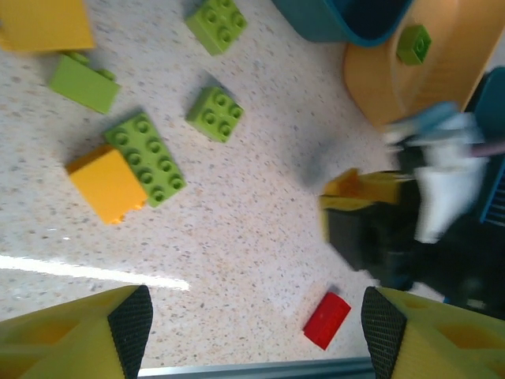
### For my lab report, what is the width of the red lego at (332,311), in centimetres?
3.8 cm

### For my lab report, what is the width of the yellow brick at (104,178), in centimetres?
3.0 cm

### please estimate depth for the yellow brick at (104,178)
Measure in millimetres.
184 mm

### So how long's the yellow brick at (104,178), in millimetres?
44 mm

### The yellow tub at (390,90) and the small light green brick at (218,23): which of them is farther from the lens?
The yellow tub

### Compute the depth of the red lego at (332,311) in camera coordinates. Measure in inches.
14.9 in

